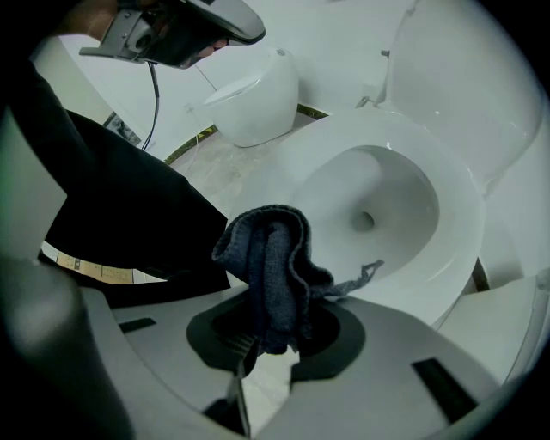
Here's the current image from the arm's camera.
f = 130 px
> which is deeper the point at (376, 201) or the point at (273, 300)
the point at (376, 201)
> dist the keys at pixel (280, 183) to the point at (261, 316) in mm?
This photo doesn't show any keys.
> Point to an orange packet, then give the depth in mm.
I don't see the orange packet anywhere in the frame.
